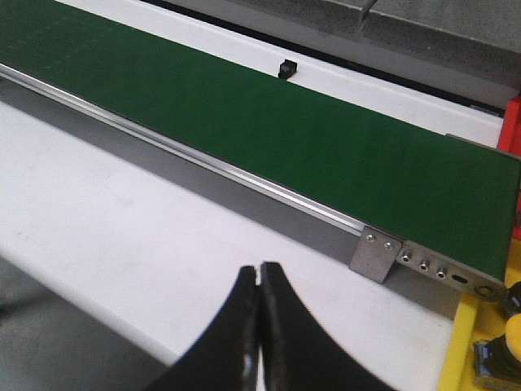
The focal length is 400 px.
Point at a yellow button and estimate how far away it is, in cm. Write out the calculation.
Position in the image: (513, 330)
Opposite edges: (513, 316), (513, 355)
Size in the image = 355 - 316 = 39 px
True size: about 2.6 cm
Depth = focal length * true size / size in the image = 400 * 2.6 / 39 = 26.7 cm
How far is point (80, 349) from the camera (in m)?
1.08
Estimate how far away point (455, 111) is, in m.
0.56
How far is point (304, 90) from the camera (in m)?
0.46
